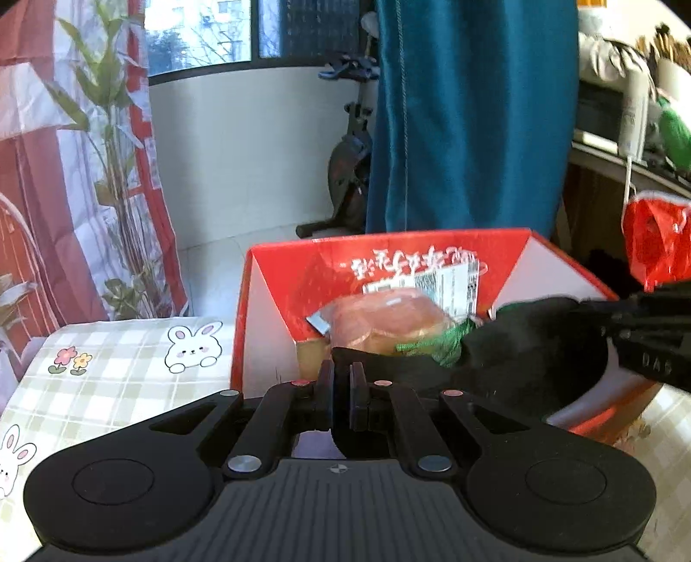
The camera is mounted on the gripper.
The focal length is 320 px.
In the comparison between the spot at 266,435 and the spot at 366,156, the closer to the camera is the spot at 266,435.
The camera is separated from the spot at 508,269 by 1 foot.
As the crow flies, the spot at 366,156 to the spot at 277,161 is 2 feet.
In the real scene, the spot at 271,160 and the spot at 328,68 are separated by 2 feet, point to point.
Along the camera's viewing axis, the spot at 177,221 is 5 feet out.
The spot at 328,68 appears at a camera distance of 5 feet.
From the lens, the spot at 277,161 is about 6 feet away.
